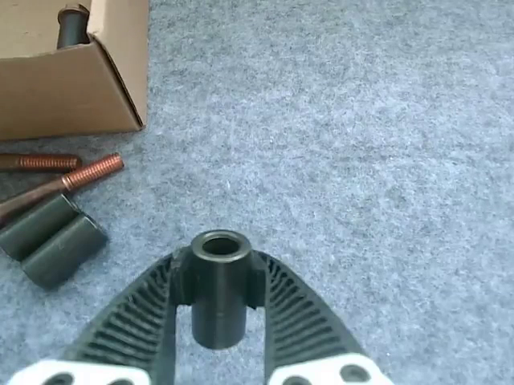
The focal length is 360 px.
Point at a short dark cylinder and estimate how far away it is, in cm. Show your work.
Position in the image: (220, 298)
Edge pixels: (221, 230), (221, 348)
Size in pixels = 348 − 230 = 118 px
Real size ≈ 3.9 cm
Depth = focal length × real size ÷ size in pixels = 360 × 3.9 ÷ 118 = 11.9 cm
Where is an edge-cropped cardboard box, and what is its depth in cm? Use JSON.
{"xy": [86, 88], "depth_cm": 16.3}
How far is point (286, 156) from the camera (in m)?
0.200
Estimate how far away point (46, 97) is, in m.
0.164
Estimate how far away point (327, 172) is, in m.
0.195
